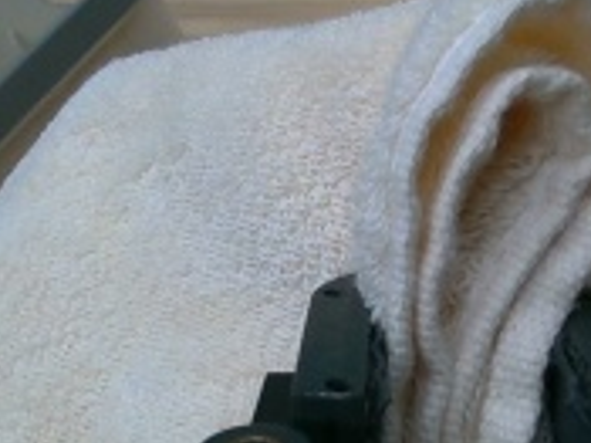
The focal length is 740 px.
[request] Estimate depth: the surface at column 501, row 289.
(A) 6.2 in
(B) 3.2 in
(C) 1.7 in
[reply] (B)
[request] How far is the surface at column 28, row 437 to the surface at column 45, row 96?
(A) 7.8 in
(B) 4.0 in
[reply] (A)
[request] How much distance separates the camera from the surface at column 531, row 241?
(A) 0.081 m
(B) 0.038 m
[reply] (A)
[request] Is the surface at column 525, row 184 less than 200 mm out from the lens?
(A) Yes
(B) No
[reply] (A)
